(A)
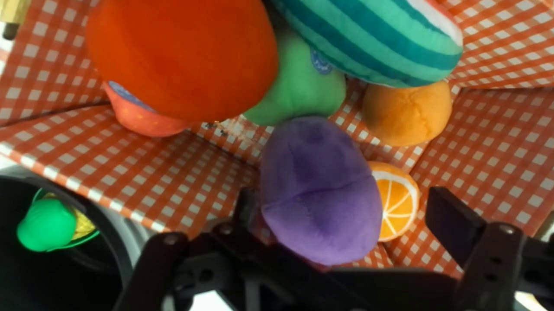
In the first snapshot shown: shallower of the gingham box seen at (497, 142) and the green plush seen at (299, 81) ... the green plush
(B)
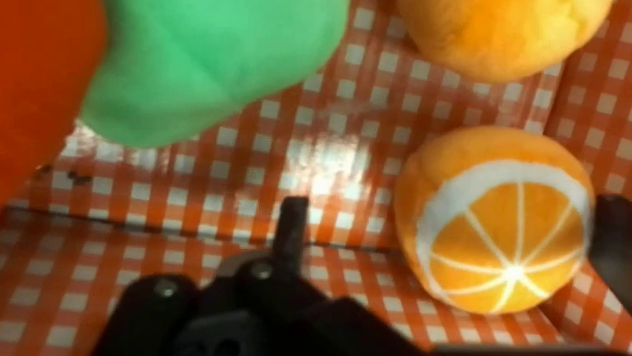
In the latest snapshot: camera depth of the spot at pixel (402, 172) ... 7 inches
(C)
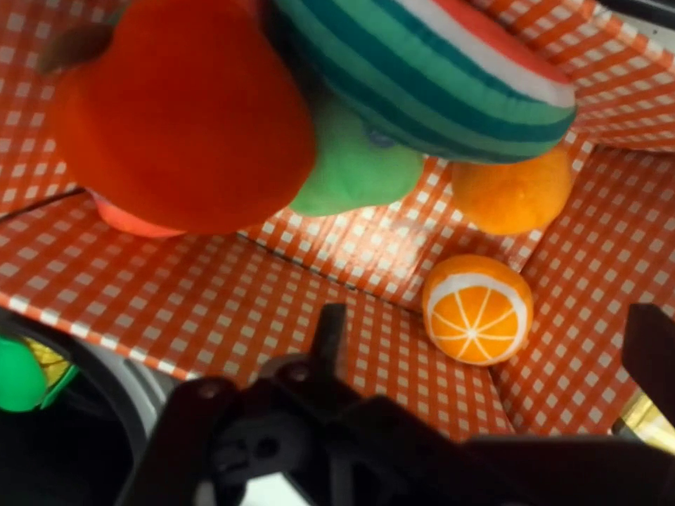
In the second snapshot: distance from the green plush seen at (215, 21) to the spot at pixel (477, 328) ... 5 inches
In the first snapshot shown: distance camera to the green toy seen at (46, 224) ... 8 inches
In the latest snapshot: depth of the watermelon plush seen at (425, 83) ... 7 inches
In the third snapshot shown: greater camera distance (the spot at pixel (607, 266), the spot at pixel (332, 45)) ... the spot at pixel (607, 266)
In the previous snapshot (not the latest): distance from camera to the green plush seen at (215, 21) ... 4 inches
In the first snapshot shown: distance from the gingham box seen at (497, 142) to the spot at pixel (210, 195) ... 7 inches
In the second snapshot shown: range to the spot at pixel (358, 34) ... 7 inches
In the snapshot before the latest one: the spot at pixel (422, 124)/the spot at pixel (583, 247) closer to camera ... the spot at pixel (583, 247)
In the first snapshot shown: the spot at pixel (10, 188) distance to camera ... 8 inches
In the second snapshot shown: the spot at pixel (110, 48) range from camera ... 4 inches
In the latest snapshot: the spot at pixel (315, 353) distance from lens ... 5 inches
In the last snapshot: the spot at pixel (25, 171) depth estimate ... 8 inches
